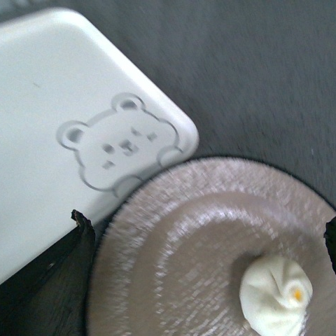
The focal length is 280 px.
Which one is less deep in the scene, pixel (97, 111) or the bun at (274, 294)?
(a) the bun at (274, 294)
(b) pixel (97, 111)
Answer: a
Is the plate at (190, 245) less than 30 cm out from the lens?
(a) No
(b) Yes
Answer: b
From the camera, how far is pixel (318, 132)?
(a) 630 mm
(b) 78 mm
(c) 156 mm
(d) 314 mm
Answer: d
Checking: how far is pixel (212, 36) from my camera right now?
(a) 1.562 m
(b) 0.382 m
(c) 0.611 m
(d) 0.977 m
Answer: b
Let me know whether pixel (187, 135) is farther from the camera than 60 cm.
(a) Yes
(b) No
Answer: b
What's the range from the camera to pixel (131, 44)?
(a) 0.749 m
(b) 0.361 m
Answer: b
